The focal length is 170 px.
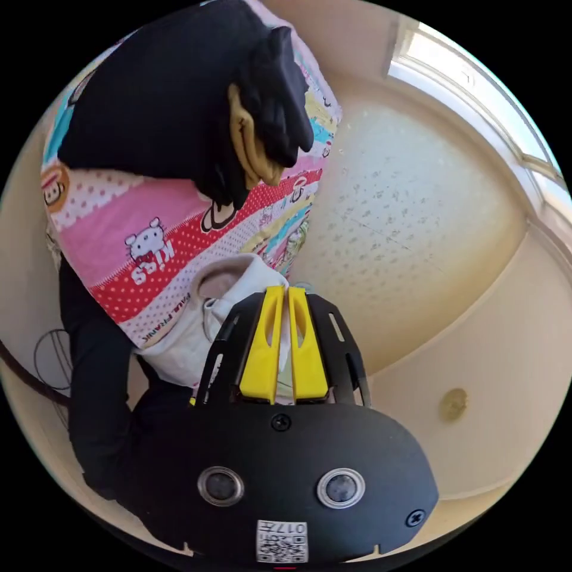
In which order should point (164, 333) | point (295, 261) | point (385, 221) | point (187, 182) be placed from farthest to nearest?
point (295, 261), point (385, 221), point (164, 333), point (187, 182)

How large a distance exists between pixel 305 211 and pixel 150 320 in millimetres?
1542

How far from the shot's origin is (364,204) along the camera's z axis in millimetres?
1437

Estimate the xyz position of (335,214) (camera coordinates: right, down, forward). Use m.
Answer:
(0.487, -0.810, 1.612)

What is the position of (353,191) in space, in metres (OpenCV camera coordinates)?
(0.621, -0.978, 1.394)

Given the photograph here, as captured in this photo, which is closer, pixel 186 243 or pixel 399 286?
pixel 186 243

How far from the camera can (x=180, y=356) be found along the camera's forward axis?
0.537m

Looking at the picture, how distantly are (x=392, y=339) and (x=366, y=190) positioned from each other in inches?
93.38

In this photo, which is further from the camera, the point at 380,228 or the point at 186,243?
the point at 380,228

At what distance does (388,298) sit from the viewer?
204.0cm

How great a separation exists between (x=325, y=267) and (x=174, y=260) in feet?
6.254

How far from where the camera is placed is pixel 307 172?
996mm

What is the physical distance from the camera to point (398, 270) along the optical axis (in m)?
1.738

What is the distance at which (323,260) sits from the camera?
2032 millimetres

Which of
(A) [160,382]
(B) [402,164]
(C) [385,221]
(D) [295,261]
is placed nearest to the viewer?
(A) [160,382]

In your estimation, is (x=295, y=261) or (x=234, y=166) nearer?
(x=234, y=166)

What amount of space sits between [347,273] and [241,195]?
6.138ft

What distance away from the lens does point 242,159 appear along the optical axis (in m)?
0.253

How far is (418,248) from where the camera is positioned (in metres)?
1.478

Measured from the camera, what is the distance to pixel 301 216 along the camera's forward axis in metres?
1.488

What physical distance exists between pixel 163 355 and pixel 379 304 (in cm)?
240.2

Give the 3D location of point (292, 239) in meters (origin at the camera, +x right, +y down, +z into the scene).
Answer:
(0.032, -0.485, 1.513)

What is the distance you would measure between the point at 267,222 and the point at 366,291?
1.750 m
